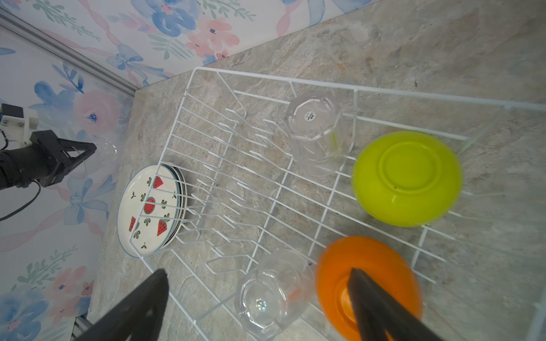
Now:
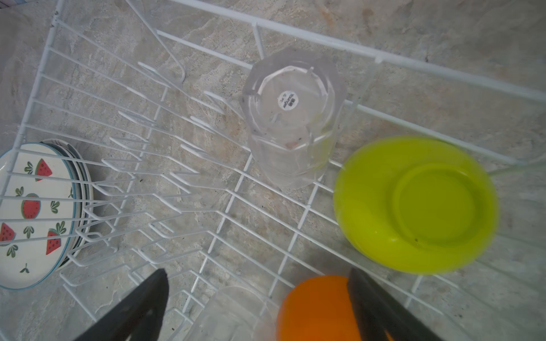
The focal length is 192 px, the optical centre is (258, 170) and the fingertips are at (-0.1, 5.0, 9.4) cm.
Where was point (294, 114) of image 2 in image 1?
[313, 122]
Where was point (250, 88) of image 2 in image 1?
[289, 112]
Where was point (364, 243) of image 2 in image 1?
[369, 200]
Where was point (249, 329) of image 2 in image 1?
[295, 277]
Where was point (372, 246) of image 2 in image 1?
[374, 201]
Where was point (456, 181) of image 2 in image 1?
[418, 150]
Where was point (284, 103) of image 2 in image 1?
[307, 118]
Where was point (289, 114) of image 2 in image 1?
[311, 122]
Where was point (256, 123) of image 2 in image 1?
[293, 129]
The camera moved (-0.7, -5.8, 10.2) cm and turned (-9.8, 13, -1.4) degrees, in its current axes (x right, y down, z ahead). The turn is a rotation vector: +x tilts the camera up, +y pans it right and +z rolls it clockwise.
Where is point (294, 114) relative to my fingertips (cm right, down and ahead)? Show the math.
In image 1: (313, 122)
Lens distortion: small
With the camera's turn undone = (313, 122) rotated by (9.8, -13, 1.4) degrees = (271, 89)
Shift in y = 89 − 114 = -25 px
Pixels from centre = 89 − 170 = -81 px
Depth = (focal length × move down − pixels from centre × move ahead) ÷ shift = (192 × (-5.8) − (-81) × 10.2) ÷ (-25) = (-1113.6 − (-826.2)) ÷ (-25) = -287.4 ÷ (-25) = 11.5 cm
Right of the camera = (x − centre x) × depth ÷ focal length = (294 − 258) × 11.5 ÷ 192 = 2.2 cm
Down from the camera = (y − centre y) × depth ÷ focal length = (114 − 170) × 11.5 ÷ 192 = -3.4 cm
From the fingertips = (right, down, depth) − fingertips = (2.2, -3.4, 11.5) − (-0.1, 5.0, 9.4) = (2.3, -8.4, 2.1) cm
Between the fingers? no
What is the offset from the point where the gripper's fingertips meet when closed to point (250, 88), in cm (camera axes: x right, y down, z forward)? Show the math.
In image 1: (289, 112)
Lens distortion: small, but non-square pixels can throw off triangulation
Depth by eye ≈ 12.8 cm
Right of the camera ≈ -0.5 cm
Down from the camera ≈ -5.2 cm
From the fingertips = (right, down, depth) − fingertips = (-0.5, -5.2, 12.8) − (-0.1, 5.0, 9.4) = (-0.4, -10.2, 3.4) cm
Between the fingers? no
